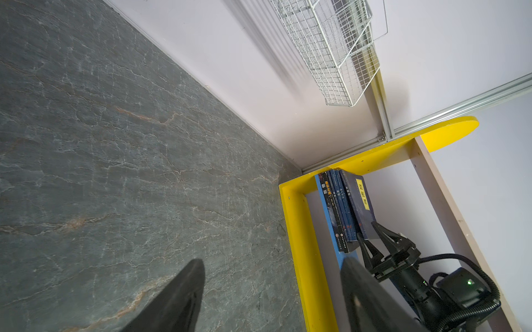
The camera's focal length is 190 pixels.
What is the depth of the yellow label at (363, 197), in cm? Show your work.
Physical size ~ 9.1 cm
Edges: (358, 179), (367, 209)
Apparent size = sqrt((367 - 358)**2 + (209 - 179)**2) = 31 px
Distance from the camera = focal length * physical size / apparent size = 190 * 9.1 / 31 = 55.8 cm
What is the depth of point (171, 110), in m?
0.38
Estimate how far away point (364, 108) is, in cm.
65.8
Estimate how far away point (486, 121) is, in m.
0.62
